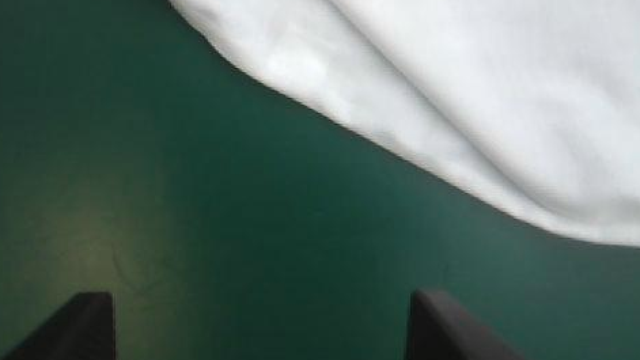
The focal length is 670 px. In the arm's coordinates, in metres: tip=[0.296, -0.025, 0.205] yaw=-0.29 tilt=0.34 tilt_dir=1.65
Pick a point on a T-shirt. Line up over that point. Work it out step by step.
T-shirt: at (468, 21)
Going straight down, the gripper lands at: (306, 228)
Offset right in the image ≈ 0.057 m
Offset up in the image ≈ 0.072 m
Image right, in the arm's axes = (cos(yaw), sin(yaw)) = (cos(-0.29), sin(-0.29)) = (0.958, -0.286)
Image up, in the arm's axes = (-sin(yaw), cos(yaw)) = (0.286, 0.958)
Move = offset right * image right + offset up * image up = 0.057 * (0.958, -0.286) + 0.072 * (0.286, 0.958) = (0.075, 0.053) m
Target = tip + move = (0.296, -0.025) + (0.075, 0.053) = (0.371, 0.028) m
Length of the move = sqrt(0.075^2 + 0.053^2) = 0.092 m
Lined up before moving (within 0.02 m)? 0.092 >= 0.02, so no
